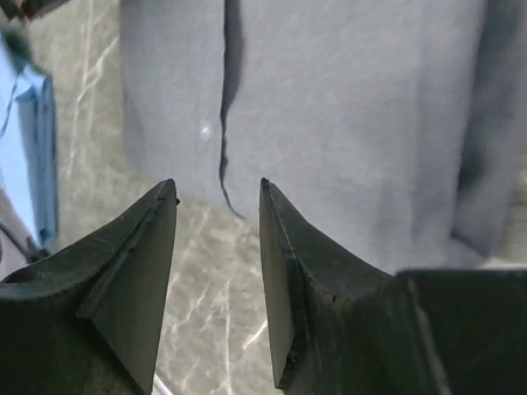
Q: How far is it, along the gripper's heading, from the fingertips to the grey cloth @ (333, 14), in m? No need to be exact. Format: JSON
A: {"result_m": 0.10}
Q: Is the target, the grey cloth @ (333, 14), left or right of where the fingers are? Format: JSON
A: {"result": "right"}
